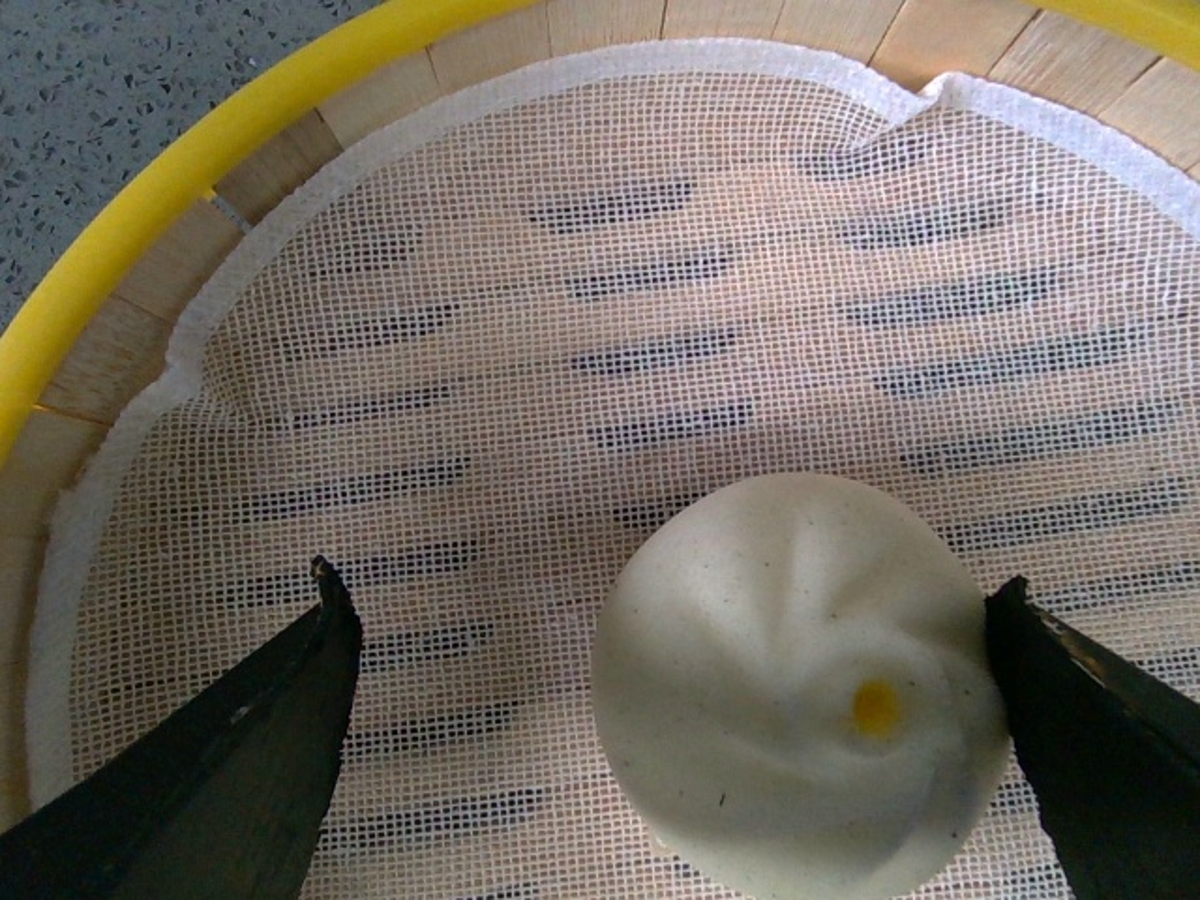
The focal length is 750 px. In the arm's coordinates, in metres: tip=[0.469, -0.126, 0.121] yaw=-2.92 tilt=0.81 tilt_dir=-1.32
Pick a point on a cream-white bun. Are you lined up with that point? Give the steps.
Cream-white bun: at (797, 685)
Where the gripper would land if it went straight down: (664, 618)
Error right in the image ≈ 0.014 m
Error up in the image ≈ -0.008 m
Image right, in the arm's axes = (cos(yaw), sin(yaw)) = (cos(-2.92), sin(-2.92)) = (-0.976, -0.220)
Image up, in the arm's axes = (-sin(yaw), cos(yaw)) = (0.220, -0.976)
Move = error right * image right + error up * image up = 0.014 * (-0.976, -0.220) + (-0.008) * (0.220, -0.976) = (-0.015, 0.005) m
New position = tip + move = (0.469, -0.126) + (-0.015, 0.005) = (0.454, -0.121) m
Length of the move = sqrt((-0.015)^2 + 0.005^2) = 0.016 m
Lined up (within 0.02 m)? 0.016 < 0.02, so yes
